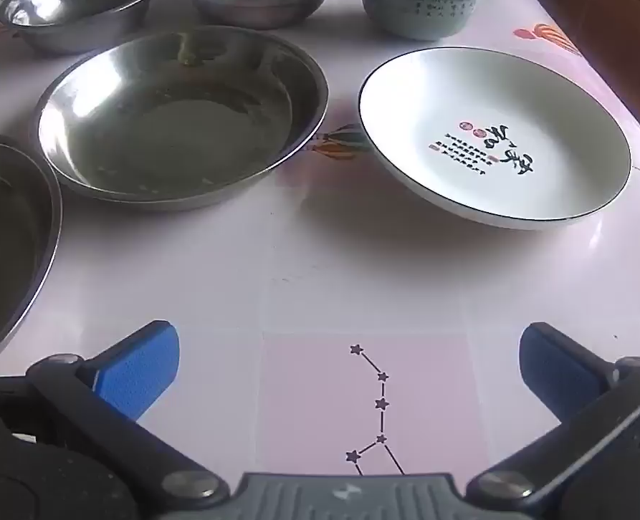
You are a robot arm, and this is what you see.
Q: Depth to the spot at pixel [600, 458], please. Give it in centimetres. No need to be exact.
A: About 6 cm.
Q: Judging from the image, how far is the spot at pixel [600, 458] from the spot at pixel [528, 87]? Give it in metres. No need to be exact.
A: About 0.37 m.
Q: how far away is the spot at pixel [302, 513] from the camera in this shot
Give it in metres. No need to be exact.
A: About 0.06 m.
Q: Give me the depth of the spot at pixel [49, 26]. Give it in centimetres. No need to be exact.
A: About 39 cm.
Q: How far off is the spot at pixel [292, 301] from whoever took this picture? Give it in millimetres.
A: About 274 mm.
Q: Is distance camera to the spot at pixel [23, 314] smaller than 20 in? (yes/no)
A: Yes.
